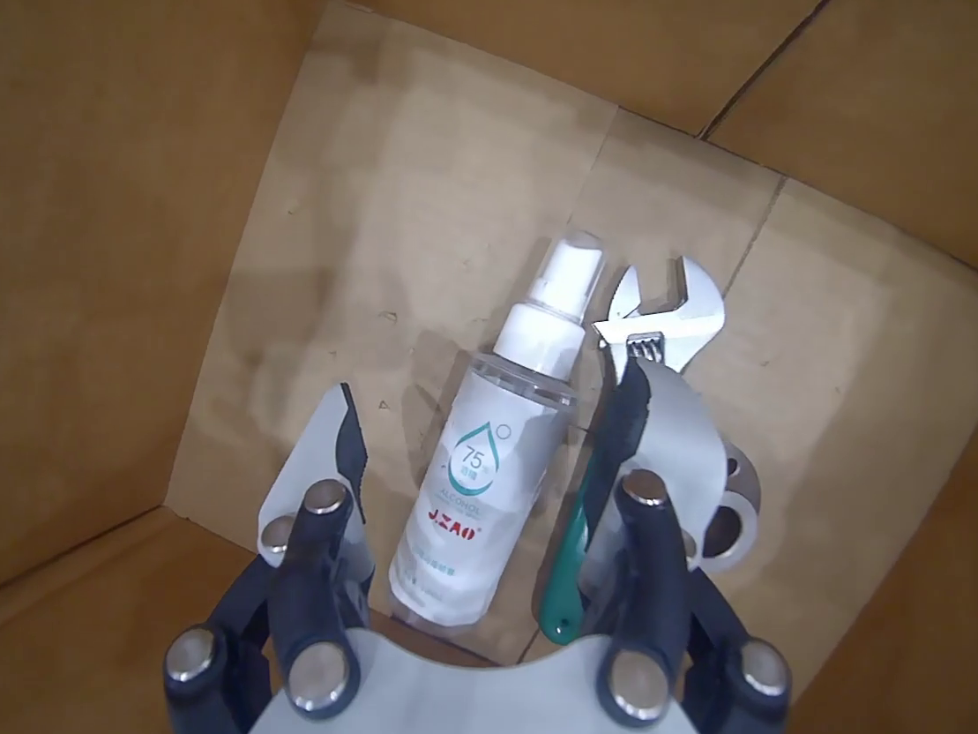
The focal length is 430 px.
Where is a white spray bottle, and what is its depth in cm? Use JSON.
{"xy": [513, 407], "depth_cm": 12.7}
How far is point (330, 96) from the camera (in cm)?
15.4
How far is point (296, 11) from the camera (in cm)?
14.3
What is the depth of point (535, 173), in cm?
15.0
